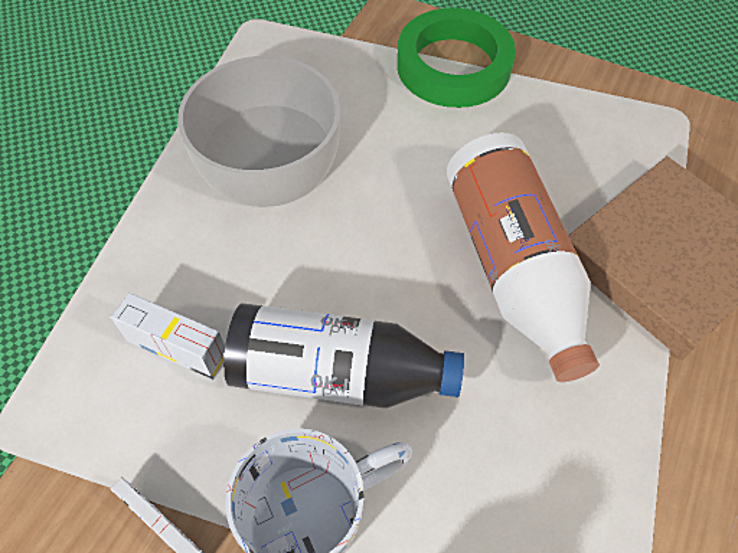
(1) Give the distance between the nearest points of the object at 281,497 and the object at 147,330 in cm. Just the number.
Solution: 7.9
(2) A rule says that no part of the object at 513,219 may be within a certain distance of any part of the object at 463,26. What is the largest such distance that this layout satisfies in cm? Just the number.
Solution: 9.1
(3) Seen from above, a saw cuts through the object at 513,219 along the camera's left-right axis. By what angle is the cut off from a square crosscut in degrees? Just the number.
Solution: 14
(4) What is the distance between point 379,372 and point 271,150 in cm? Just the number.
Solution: 24.9
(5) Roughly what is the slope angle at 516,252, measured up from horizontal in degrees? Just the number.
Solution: 33
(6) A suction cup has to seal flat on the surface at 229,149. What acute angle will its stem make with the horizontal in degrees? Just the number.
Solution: 90
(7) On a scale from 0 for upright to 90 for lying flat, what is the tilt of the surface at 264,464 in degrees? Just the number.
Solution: 4
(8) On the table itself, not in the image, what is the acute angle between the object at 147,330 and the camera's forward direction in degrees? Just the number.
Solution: 66
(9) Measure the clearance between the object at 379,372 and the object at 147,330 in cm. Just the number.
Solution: 1.2
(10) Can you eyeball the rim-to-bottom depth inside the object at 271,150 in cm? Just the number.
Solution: 4.8
